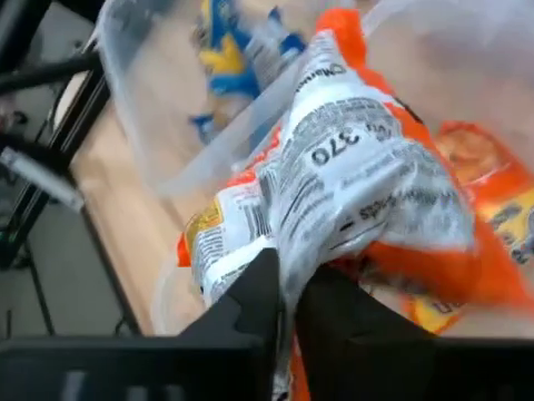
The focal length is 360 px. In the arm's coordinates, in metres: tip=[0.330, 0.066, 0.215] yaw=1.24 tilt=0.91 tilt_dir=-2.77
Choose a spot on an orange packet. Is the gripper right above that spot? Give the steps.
Orange packet: at (495, 194)
Going straight down, the gripper lands at: (451, 291)
Error right in the image ≈ 0.043 m
Error up in the image ≈ 0.061 m
Image right, in the arm's axes = (cos(yaw), sin(yaw)) = (cos(1.24), sin(1.24)) = (0.325, 0.946)
Image up, in the arm's axes = (-sin(yaw), cos(yaw)) = (-0.946, 0.325)
Move = error right × image right + error up × image up = 0.043 × (0.325, 0.946) + 0.061 × (-0.946, 0.325) = (-0.044, 0.061) m
Target = tip + move = (0.330, 0.066) + (-0.044, 0.061) = (0.286, 0.127) m
Length of the move = √((-0.044)² + 0.061²) = 0.075 m
Lined up (within 0.02 m)? 0.075 ≥ 0.02, so no
